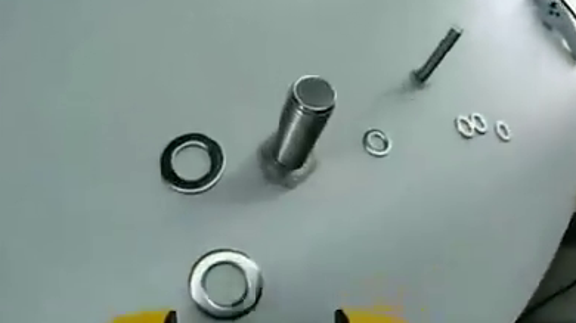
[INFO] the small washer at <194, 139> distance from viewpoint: 7 in
